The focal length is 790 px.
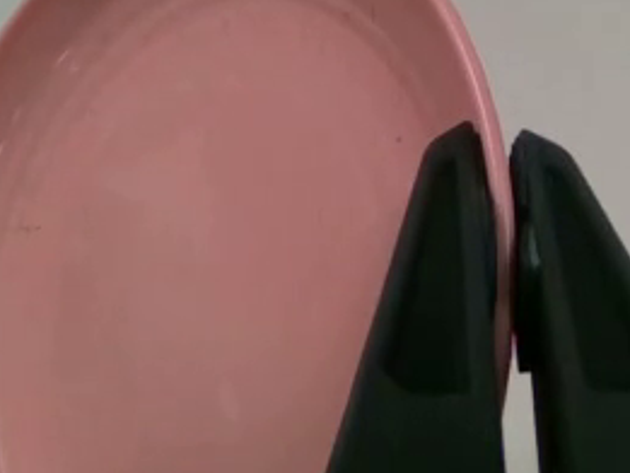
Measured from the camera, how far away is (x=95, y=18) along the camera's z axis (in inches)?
7.19

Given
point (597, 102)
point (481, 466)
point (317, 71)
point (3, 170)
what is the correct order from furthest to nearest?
1. point (597, 102)
2. point (3, 170)
3. point (317, 71)
4. point (481, 466)

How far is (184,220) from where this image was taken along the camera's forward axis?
17.3 centimetres

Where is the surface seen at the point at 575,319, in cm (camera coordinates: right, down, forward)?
(2.9, 0.9, 8.5)

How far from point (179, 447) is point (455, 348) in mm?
97

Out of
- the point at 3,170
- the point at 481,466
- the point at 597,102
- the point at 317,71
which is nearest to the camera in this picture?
the point at 481,466

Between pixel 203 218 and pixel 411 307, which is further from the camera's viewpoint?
pixel 203 218

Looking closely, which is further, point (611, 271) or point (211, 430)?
point (211, 430)

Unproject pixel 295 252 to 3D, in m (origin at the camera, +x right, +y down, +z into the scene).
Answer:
(-0.003, 0.003, 0.153)

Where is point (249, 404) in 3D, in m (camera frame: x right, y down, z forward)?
(-0.012, 0.032, 0.157)

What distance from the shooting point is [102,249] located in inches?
7.34

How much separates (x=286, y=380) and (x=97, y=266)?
0.192 ft

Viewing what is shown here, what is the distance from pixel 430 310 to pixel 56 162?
0.432 feet

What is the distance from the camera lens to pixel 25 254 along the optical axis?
198mm

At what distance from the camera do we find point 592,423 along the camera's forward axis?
2.90 inches

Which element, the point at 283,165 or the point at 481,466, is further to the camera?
the point at 283,165

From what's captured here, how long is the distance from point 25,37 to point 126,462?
95mm

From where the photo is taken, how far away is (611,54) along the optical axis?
1.674ft

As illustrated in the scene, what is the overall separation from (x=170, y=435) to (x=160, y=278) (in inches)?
1.27

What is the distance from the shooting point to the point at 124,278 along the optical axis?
182mm

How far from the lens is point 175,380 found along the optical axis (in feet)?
0.559

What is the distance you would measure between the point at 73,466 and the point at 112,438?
12mm

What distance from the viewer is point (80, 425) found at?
0.183 meters
